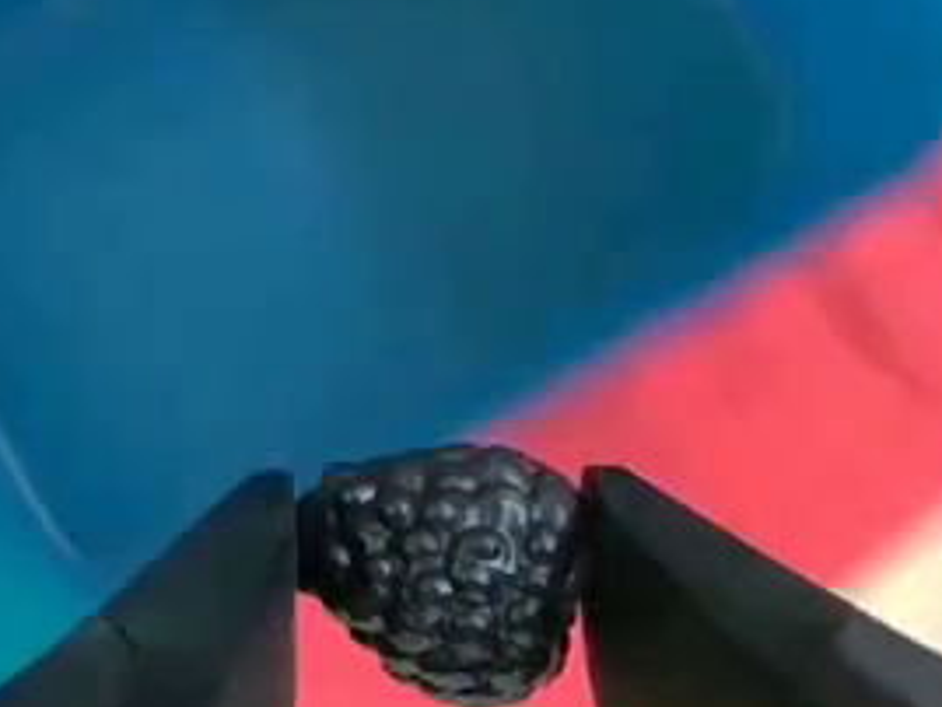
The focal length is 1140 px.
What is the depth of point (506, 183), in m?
0.21
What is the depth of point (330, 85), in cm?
21.9
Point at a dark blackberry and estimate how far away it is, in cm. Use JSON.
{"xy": [442, 551], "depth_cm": 9.7}
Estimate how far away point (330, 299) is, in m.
0.22
